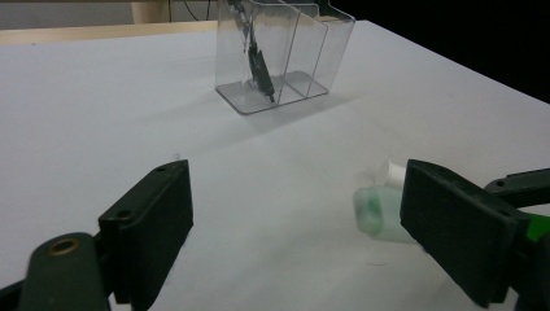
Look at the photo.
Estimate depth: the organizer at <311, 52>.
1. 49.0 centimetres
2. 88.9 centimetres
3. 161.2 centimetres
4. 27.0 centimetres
4
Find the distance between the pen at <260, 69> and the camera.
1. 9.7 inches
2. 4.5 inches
1
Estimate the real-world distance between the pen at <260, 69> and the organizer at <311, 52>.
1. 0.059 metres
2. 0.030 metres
1
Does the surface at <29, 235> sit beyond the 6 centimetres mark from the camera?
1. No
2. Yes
2
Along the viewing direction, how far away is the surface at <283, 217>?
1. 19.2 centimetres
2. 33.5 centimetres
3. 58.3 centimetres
1
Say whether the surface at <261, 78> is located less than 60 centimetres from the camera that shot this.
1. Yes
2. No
1
